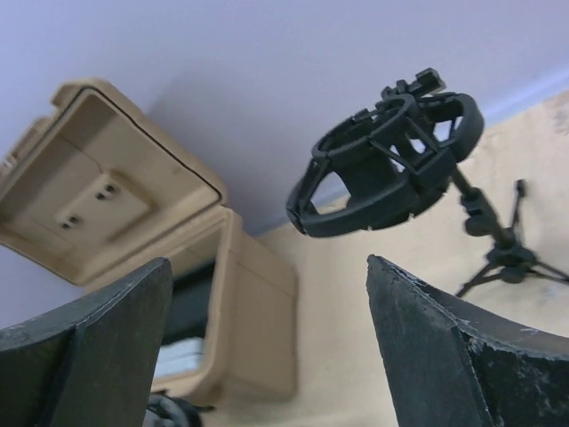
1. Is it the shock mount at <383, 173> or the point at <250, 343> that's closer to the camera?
The shock mount at <383, 173>.
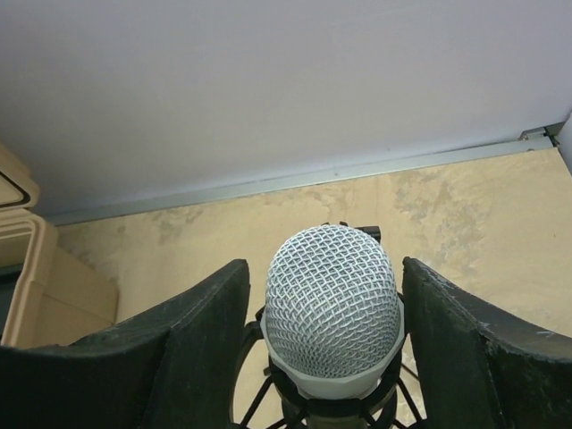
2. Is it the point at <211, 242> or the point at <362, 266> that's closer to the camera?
The point at <362, 266>.
